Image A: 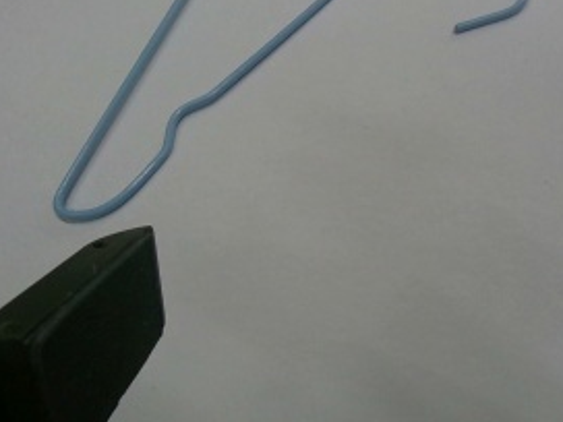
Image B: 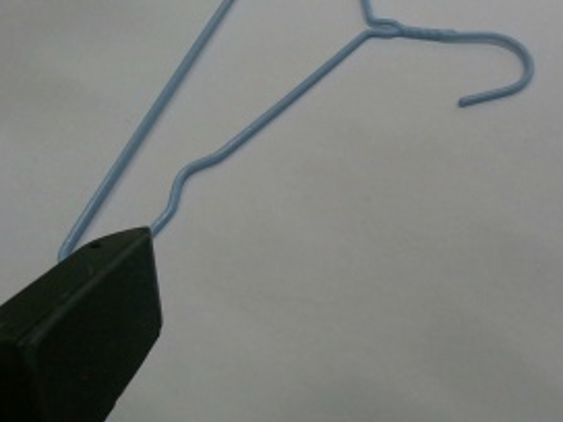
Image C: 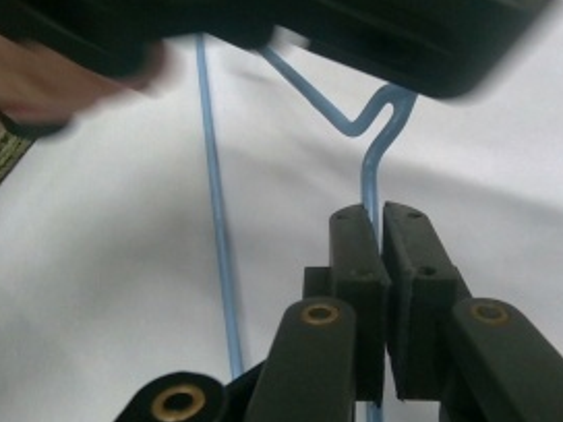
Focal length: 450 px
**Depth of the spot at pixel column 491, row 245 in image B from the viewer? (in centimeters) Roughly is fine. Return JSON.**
{"answer_cm": 19}

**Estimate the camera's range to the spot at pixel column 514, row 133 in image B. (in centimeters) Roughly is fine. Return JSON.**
{"answer_cm": 22}

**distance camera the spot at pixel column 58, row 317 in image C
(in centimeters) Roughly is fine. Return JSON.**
{"answer_cm": 24}

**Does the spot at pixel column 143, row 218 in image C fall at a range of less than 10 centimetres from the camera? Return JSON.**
{"answer": false}

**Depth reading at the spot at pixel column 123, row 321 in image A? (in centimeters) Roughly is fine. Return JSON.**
{"answer_cm": 8}

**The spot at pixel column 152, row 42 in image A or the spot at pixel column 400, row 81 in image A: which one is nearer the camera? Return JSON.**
{"answer": "spot at pixel column 400, row 81 in image A"}

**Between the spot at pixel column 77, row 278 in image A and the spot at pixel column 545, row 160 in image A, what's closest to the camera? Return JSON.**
{"answer": "spot at pixel column 77, row 278 in image A"}

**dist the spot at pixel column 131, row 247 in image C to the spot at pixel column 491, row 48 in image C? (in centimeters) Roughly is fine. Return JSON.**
{"answer_cm": 20}

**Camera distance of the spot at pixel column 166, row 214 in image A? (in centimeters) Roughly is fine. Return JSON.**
{"answer_cm": 21}

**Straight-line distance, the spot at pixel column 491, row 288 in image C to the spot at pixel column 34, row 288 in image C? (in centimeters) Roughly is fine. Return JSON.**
{"answer_cm": 23}

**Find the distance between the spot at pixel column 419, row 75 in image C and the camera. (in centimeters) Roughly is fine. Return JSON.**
{"answer_cm": 8}

